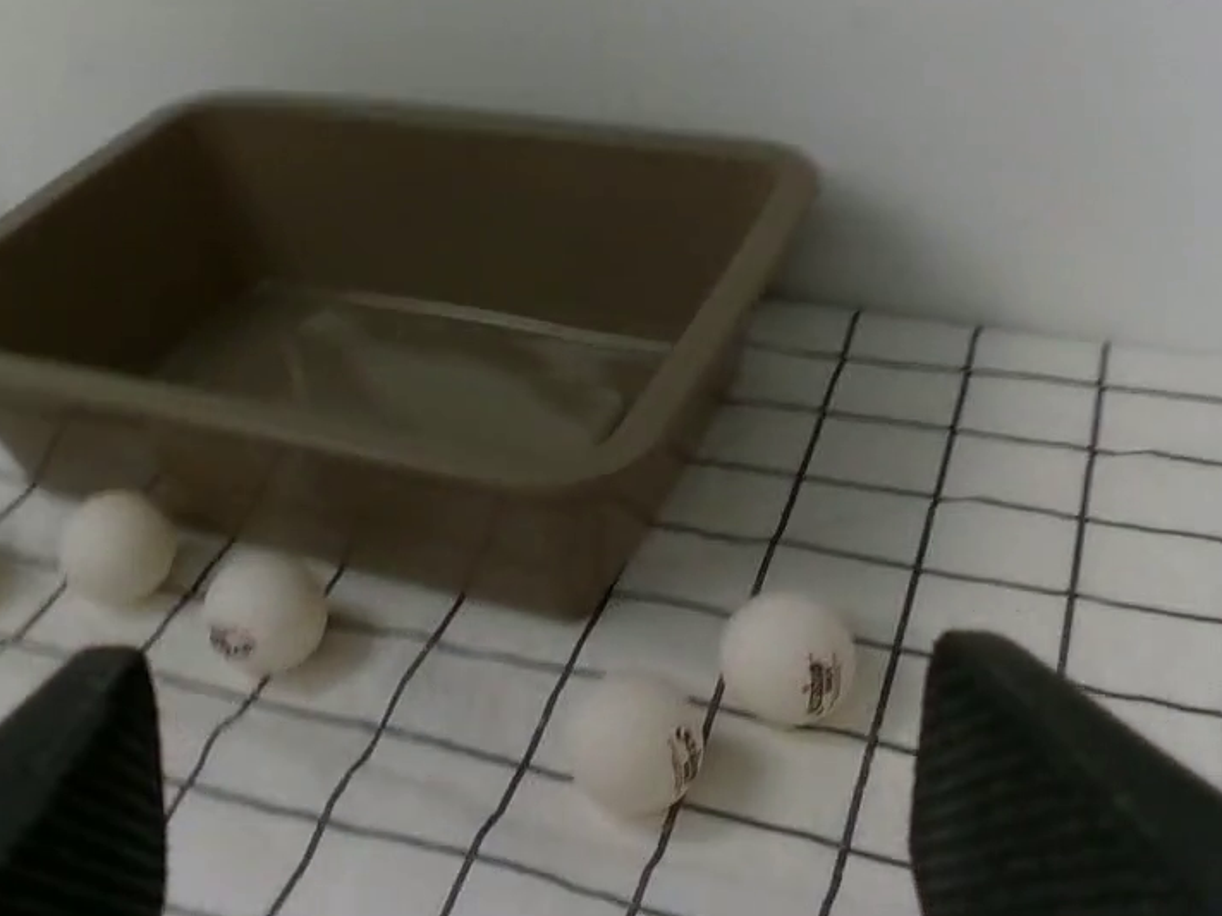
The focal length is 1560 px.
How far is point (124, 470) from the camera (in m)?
0.59
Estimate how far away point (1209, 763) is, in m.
0.45
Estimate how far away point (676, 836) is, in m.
0.45
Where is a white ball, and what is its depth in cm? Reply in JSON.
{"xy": [784, 647], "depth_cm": 46.9}
